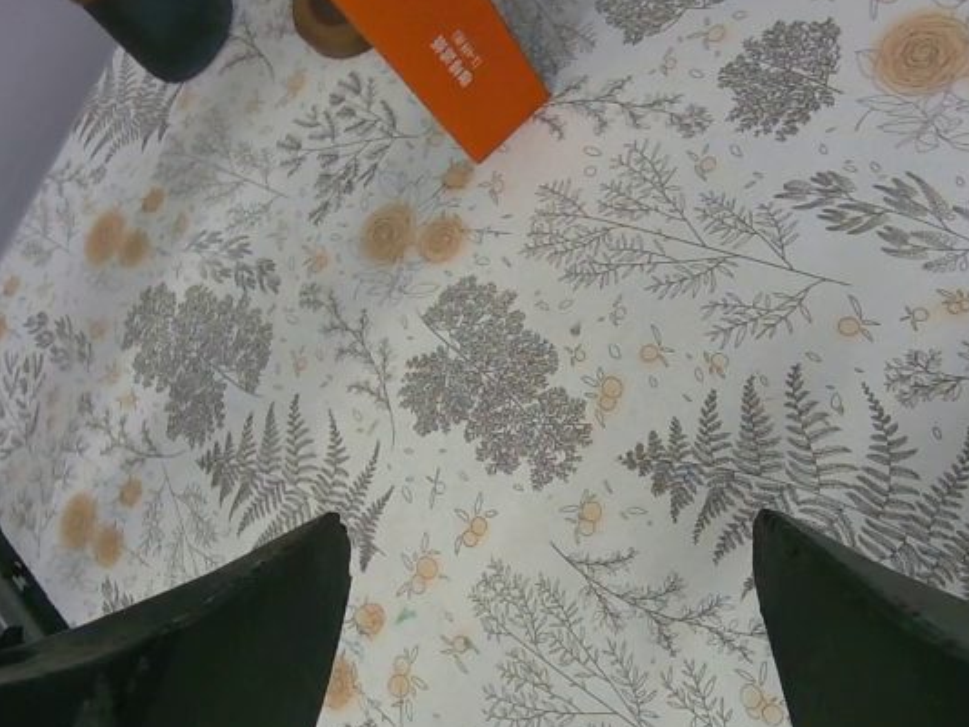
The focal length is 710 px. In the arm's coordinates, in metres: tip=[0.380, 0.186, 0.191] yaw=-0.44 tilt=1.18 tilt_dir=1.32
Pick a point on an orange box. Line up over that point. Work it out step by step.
Orange box: pixel (449, 48)
Going straight down, the gripper lands at: (723, 582)
Offset right in the image ≈ -0.094 m
Offset up in the image ≈ 0.246 m
Image right, in the arm's axes = (cos(yaw), sin(yaw)) = (cos(-0.44), sin(-0.44)) = (0.905, -0.426)
Image up, in the arm's axes = (-sin(yaw), cos(yaw)) = (0.426, 0.905)
Move = offset right × image right + offset up × image up = -0.094 × (0.905, -0.426) + 0.246 × (0.426, 0.905) = (0.020, 0.263) m
Target = tip + move = (0.380, 0.186) + (0.020, 0.263) = (0.400, 0.449) m
Length of the move = √(0.020² + 0.263²) = 0.264 m
Lined up before the move (within 0.02 m)? 0.264 ≥ 0.02, so no
